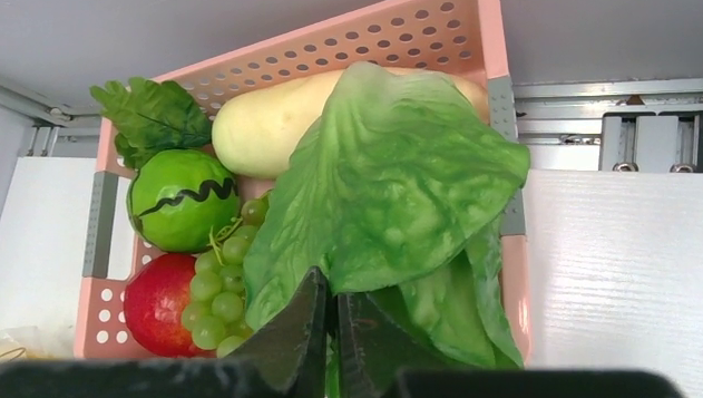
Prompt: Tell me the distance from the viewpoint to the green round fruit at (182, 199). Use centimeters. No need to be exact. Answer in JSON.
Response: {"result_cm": 32}

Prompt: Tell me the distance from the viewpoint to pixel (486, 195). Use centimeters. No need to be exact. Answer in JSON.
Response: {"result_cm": 14}

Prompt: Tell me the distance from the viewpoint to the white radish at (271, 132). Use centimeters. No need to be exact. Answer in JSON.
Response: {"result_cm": 31}

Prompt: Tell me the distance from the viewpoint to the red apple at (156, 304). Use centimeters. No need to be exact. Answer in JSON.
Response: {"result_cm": 31}

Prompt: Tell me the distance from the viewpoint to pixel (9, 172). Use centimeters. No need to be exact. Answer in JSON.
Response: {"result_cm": 57}

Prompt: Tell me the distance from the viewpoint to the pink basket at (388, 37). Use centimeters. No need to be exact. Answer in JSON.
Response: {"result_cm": 29}

